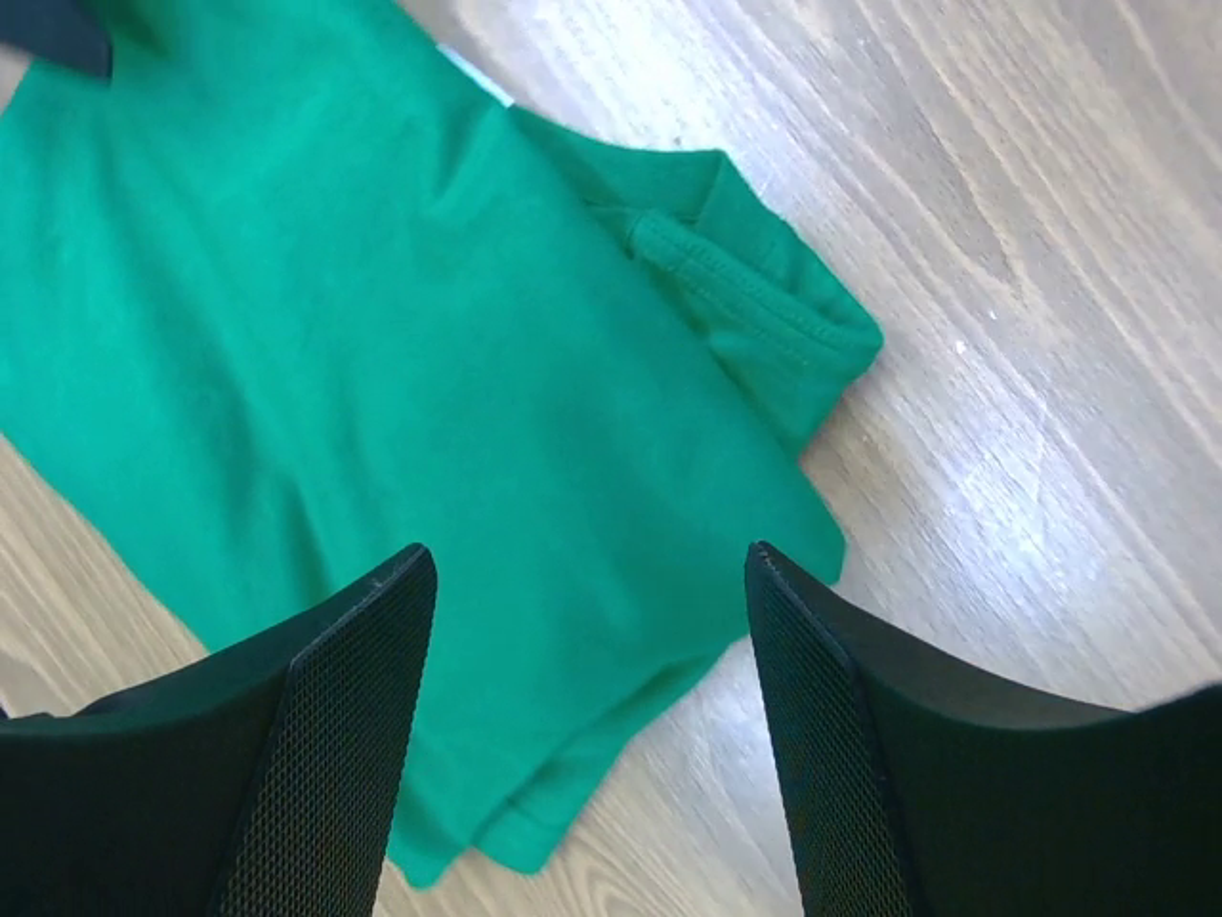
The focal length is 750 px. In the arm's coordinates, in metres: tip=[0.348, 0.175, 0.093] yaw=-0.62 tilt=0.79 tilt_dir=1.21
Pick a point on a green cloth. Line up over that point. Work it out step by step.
Green cloth: at (337, 310)
Spot straight below the gripper: (642, 513)
Error right in the picture ≈ -0.089 m
Error up in the picture ≈ 0.057 m
Picture right, in the arm's axes = (cos(yaw), sin(yaw)) = (cos(-0.62), sin(-0.62)) = (0.814, -0.581)
Picture up, in the arm's axes = (-sin(yaw), cos(yaw)) = (0.581, 0.814)
Move = error right × picture right + error up × picture up = -0.089 × (0.814, -0.581) + 0.057 × (0.581, 0.814) = (-0.039, 0.098) m
Target = tip + move = (0.348, 0.175) + (-0.039, 0.098) = (0.309, 0.273) m
Distance to move = √((-0.039)² + 0.098²) = 0.105 m
Already lined up (within 0.02 m)? 0.105 ≥ 0.02, so no
